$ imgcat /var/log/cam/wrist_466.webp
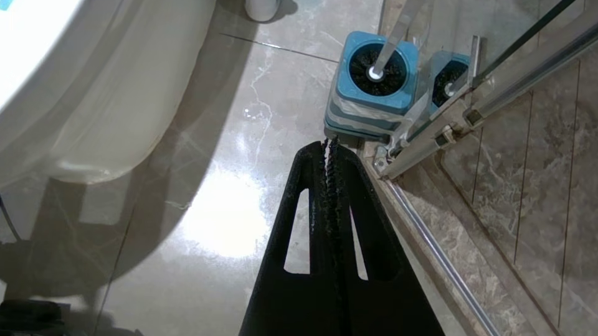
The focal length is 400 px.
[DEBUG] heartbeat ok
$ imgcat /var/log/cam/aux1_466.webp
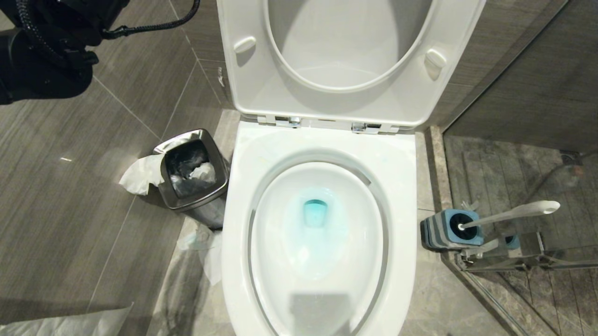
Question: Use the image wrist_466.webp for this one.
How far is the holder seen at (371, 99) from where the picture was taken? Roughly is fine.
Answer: 529 mm

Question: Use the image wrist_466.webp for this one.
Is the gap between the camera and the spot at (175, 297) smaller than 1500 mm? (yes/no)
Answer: yes

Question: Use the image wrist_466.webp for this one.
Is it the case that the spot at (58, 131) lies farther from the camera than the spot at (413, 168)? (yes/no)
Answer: no

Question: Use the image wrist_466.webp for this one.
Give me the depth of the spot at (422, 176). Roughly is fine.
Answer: 639 mm

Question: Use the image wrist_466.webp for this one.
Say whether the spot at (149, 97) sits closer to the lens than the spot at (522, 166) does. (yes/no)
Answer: yes

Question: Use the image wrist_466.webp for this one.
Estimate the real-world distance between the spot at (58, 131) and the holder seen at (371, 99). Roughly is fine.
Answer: 362 mm

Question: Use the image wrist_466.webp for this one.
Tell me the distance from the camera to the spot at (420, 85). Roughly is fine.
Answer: 518 mm

